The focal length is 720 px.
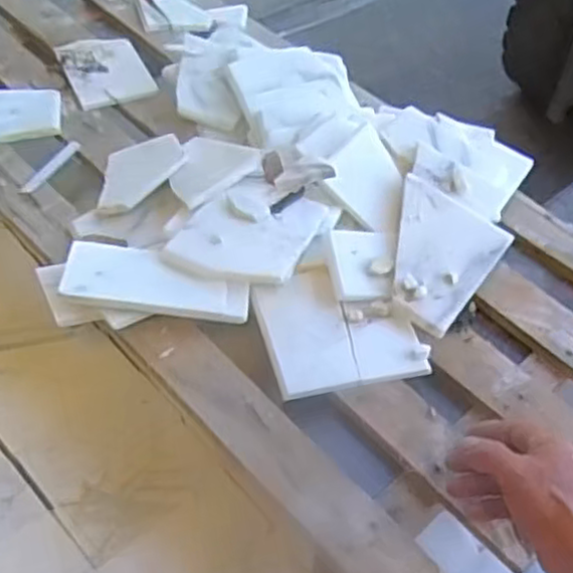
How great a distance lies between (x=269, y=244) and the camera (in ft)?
2.246

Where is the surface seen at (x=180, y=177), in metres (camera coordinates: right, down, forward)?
(-0.107, -0.109, 0.772)

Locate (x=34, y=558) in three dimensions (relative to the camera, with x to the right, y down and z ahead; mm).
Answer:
(-234, 255, 668)

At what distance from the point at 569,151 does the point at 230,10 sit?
1.681 meters

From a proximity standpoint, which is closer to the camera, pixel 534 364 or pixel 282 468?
pixel 282 468

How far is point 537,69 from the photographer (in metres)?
2.377

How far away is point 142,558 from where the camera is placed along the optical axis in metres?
0.670

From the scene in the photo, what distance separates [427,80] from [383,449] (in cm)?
239.5

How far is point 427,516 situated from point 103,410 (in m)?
0.362

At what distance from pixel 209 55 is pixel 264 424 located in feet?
1.751

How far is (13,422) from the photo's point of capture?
760 millimetres

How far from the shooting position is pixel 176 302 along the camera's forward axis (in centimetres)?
65.7

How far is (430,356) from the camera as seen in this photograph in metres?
0.658

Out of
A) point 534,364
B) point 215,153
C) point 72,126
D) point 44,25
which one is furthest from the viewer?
point 44,25

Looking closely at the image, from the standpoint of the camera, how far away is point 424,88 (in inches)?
109.21

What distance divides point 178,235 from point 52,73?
1.272 ft

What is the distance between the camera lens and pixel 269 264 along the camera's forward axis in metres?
0.675

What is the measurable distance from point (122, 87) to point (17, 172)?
18.0 centimetres

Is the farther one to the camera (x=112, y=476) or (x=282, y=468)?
(x=112, y=476)

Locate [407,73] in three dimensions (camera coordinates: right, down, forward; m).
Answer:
(0.464, -0.791, 2.793)

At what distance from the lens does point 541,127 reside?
2406 mm

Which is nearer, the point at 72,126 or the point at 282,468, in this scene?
the point at 282,468

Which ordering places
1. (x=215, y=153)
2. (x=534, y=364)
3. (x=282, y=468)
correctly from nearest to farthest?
(x=282, y=468)
(x=534, y=364)
(x=215, y=153)
